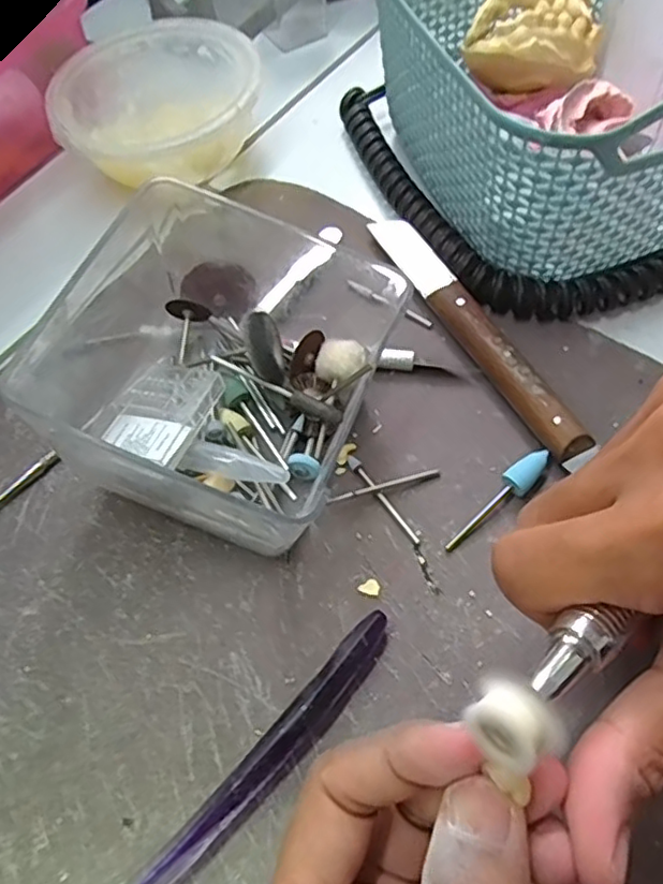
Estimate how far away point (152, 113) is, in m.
0.312
